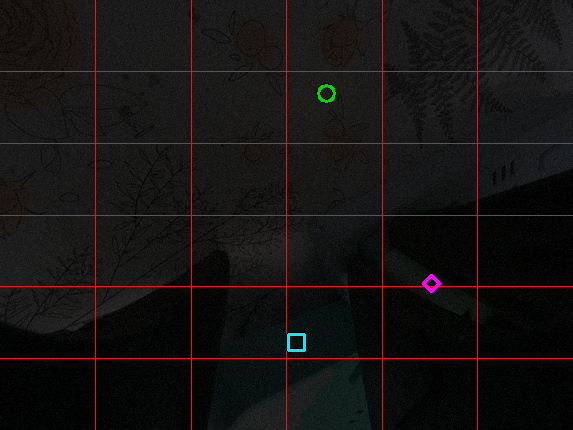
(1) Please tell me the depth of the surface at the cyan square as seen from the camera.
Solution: 14.9 centimetres.
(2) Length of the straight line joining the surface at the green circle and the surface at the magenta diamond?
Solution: 8.8 centimetres.
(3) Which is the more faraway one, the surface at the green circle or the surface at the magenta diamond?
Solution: The surface at the green circle.
